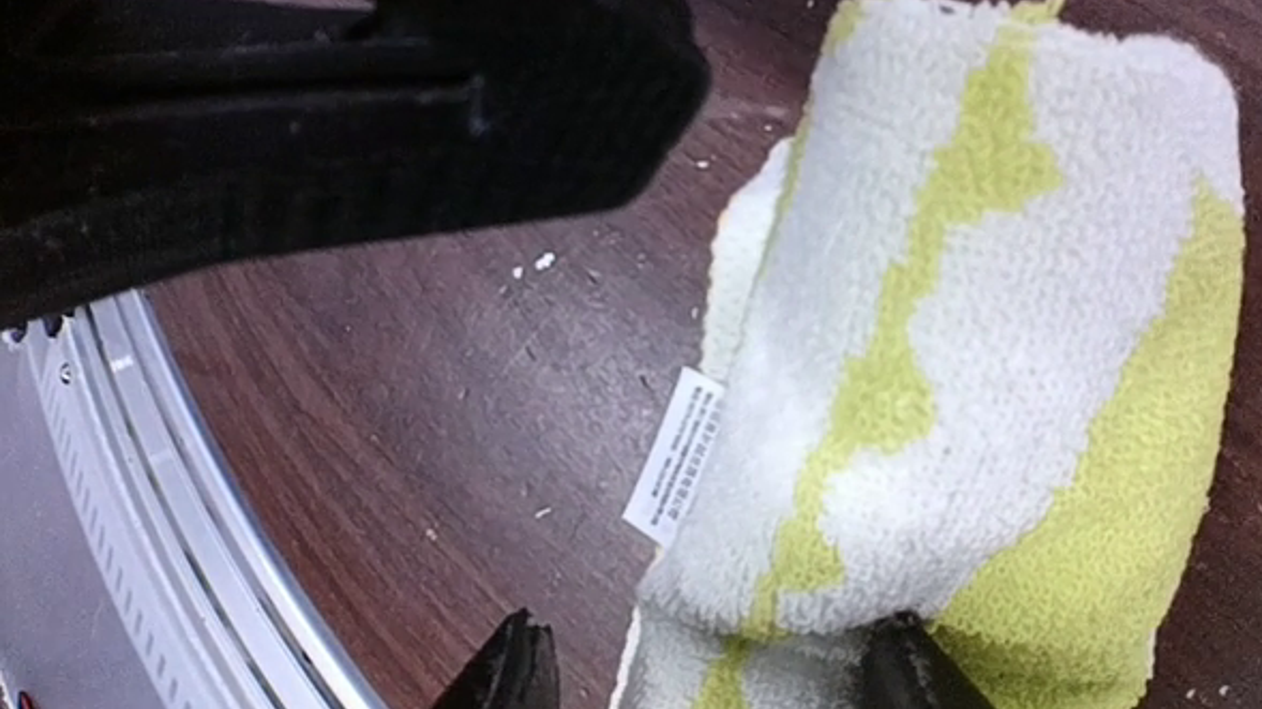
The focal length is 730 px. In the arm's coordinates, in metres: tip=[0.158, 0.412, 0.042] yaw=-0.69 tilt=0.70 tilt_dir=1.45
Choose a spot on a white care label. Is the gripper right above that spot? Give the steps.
White care label: pixel (665, 493)
Going straight down, the gripper lands at: (708, 647)
Error right in the picture ≈ -0.021 m
Error up in the picture ≈ 0.018 m
Picture right, in the arm's axes = (cos(yaw), sin(yaw)) = (cos(-0.69), sin(-0.69)) = (0.771, -0.637)
Picture up, in the arm's axes = (-sin(yaw), cos(yaw)) = (0.637, 0.771)
Move = error right * picture right + error up * picture up = -0.021 * (0.771, -0.637) + 0.018 * (0.637, 0.771) = (-0.005, 0.027) m
New position = tip + move = (0.158, 0.412) + (-0.005, 0.027) = (0.153, 0.439) m
Length of the move = sqrt((-0.005)^2 + 0.027^2) = 0.027 m
Lined up (within 0.02 m)? 0.027 >= 0.02, so no
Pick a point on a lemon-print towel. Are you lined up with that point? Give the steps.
Lemon-print towel: pixel (973, 318)
Going straight down, the gripper lands at: (708, 647)
Error right in the picture ≈ 0.038 m
Error up in the picture ≈ 0.043 m
Picture right, in the arm's axes = (cos(yaw), sin(yaw)) = (cos(-0.69), sin(-0.69)) = (0.771, -0.637)
Picture up, in the arm's axes = (-sin(yaw), cos(yaw)) = (0.637, 0.771)
Move = error right * picture right + error up * picture up = 0.038 * (0.771, -0.637) + 0.043 * (0.637, 0.771) = (0.057, 0.009) m
New position = tip + move = (0.158, 0.412) + (0.057, 0.009) = (0.215, 0.421) m
Length of the move = sqrt(0.057^2 + 0.009^2) = 0.058 m
Lined up (within 0.02 m)? 0.058 >= 0.02, so no
